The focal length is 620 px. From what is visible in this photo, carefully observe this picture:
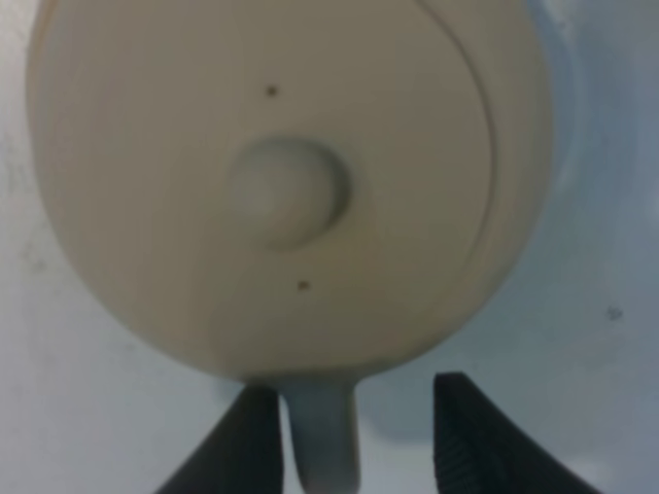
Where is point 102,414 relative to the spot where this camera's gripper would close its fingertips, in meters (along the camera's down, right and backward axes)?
(0.014, -0.066, -0.050)

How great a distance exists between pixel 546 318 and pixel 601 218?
1.21 inches

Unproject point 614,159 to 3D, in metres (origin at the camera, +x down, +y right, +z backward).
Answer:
(-0.023, 0.073, -0.159)

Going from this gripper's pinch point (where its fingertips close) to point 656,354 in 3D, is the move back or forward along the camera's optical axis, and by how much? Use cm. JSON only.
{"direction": "forward", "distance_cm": 6.1}

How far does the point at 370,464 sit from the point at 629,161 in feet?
0.355

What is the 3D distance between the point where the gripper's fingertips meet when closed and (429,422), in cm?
6.6

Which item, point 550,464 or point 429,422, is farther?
point 429,422

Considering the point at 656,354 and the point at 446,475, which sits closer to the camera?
the point at 446,475

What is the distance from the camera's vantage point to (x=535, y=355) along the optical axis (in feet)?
0.576

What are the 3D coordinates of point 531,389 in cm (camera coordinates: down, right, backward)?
(3.9, 5.8, -17.8)

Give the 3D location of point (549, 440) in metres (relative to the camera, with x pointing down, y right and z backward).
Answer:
(0.055, 0.064, -0.182)

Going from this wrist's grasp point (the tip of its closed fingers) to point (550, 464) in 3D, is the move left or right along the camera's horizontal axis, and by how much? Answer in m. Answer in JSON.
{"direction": "right", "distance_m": 0.025}

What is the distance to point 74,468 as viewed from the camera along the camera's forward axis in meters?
0.174

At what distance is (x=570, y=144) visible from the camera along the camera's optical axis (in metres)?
0.157

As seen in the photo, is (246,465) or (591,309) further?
(591,309)

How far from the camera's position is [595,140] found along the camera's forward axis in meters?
0.157

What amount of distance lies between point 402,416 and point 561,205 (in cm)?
7.2

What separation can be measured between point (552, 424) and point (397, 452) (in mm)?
45

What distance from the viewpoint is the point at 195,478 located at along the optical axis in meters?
0.085

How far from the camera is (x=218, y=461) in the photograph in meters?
0.088

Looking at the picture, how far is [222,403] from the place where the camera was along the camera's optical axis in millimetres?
170

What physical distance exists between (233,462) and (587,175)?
11.8 cm

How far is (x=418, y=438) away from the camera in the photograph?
0.178 m

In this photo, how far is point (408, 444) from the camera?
178mm
